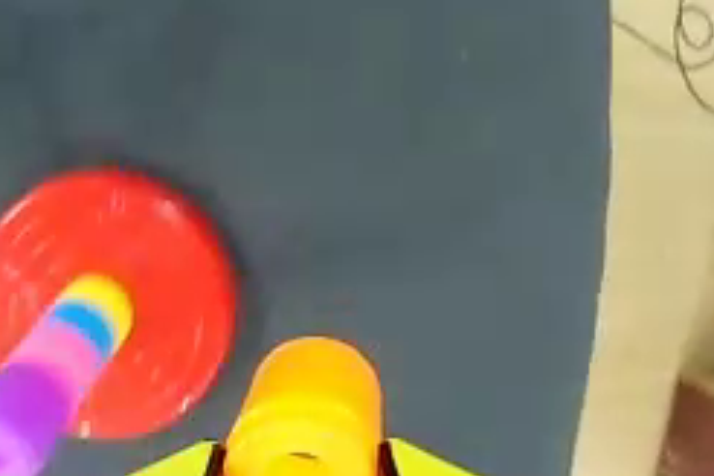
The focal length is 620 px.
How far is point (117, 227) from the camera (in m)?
0.35
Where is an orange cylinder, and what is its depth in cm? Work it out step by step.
Position in the image: (309, 428)
Endpoints: (231, 435), (375, 453)
Size in pixels = sqrt((375 - 231)^2 + (453 - 435)^2) = 145 px
Physical size: about 2.7 cm
Depth = focal length * physical size / size in pixels = 620 * 2.7 / 145 = 11.5 cm
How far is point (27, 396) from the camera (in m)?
0.20
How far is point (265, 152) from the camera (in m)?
0.38
